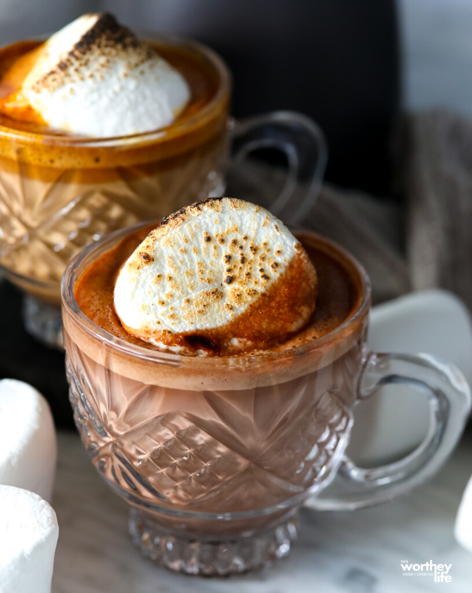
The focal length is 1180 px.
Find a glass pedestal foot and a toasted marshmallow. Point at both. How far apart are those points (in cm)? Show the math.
Glass pedestal foot: pixel (209, 547), depth ≈ 34.5 cm
Toasted marshmallow: pixel (218, 281), depth ≈ 30.2 cm
Difference across the image ≈ 7.7 cm
Depth difference = 34.5 - 30.2 = 4.3 cm
Straight-line distance = sqrt(difference across the image^2 + depth difference^2) = sqrt(7.7^2 + 4.3^2) = 8.8 cm
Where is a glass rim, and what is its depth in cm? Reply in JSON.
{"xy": [186, 359], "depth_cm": 28.8}
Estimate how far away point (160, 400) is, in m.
0.30
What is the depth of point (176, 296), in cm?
29.8
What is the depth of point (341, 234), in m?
0.46
